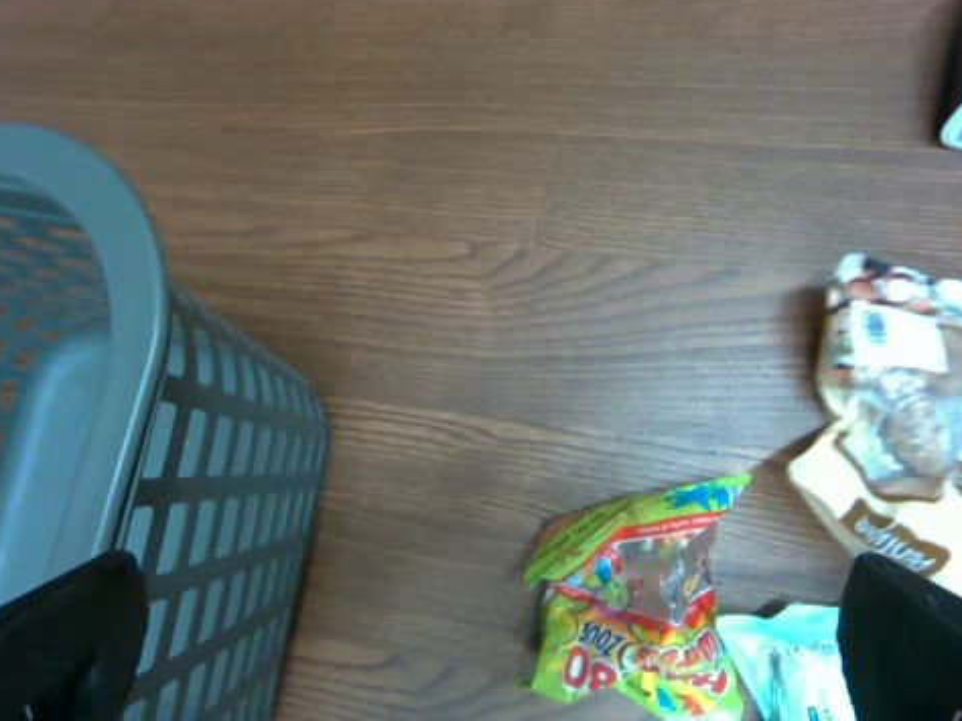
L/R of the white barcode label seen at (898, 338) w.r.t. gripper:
right
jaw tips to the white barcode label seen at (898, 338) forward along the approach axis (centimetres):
28.6
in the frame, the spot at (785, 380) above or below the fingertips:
above
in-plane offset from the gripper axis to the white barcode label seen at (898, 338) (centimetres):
right 24.8 and down 9.0
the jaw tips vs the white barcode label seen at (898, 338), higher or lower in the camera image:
lower
